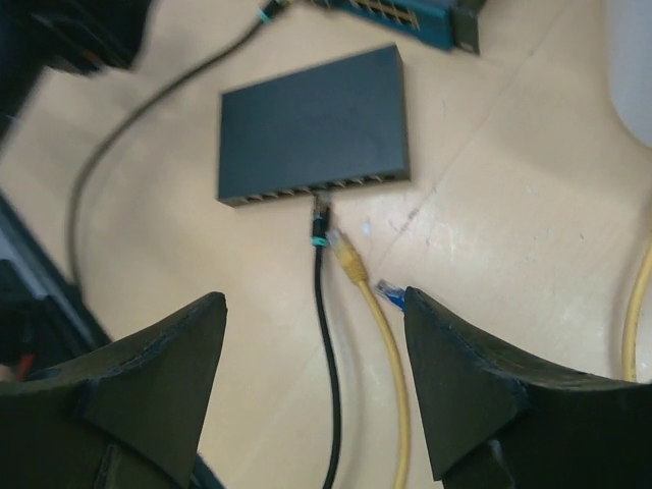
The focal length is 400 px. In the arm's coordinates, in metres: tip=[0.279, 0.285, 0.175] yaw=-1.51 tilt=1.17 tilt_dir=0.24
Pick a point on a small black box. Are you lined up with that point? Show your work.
Small black box: at (318, 127)
Spot straight below the gripper: (402, 324)
Gap right in the image ≈ -0.048 m
Gap up in the image ≈ 0.146 m
Image right, in the arm's axes = (cos(yaw), sin(yaw)) = (cos(-1.51), sin(-1.51)) = (0.061, -0.998)
Image up, in the arm's axes = (-sin(yaw), cos(yaw)) = (0.998, 0.061)
Move = gap right × image right + gap up × image up = -0.048 × (0.061, -0.998) + 0.146 × (0.998, 0.061) = (0.143, 0.057) m
New position = tip + move = (0.279, 0.285) + (0.143, 0.057) = (0.422, 0.342) m
Length of the move = √(0.143² + 0.057²) = 0.154 m
Lined up (within 0.02 m)? 0.154 ≥ 0.02, so no
